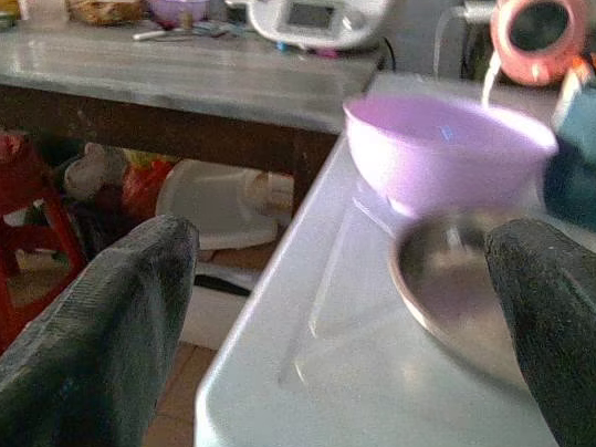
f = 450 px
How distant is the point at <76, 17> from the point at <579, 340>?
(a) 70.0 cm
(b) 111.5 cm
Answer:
b
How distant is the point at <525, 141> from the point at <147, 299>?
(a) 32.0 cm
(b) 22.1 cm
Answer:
a
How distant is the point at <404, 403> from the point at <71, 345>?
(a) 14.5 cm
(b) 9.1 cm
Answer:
a
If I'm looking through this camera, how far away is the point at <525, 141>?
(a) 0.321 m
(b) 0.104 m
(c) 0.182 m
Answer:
a
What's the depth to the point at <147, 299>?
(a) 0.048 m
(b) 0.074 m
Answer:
b
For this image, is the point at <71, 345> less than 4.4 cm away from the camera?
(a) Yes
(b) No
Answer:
b
